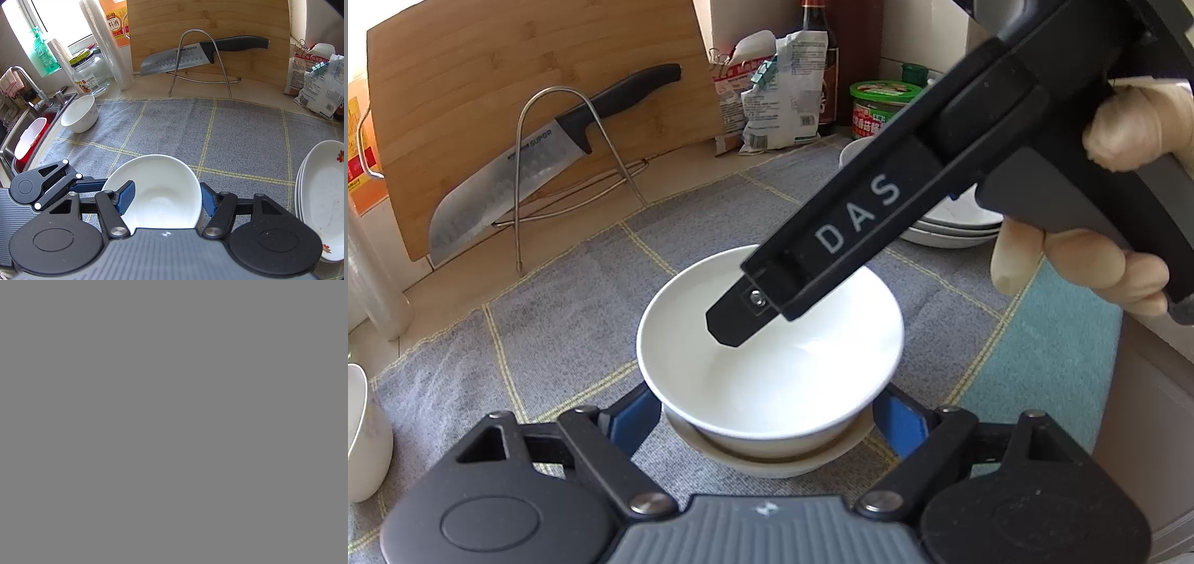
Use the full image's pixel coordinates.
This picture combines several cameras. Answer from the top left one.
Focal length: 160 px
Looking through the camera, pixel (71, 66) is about 37.6 cm away.
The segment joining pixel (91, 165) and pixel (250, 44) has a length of 37.1 cm.
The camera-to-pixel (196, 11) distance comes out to 22.1 cm.
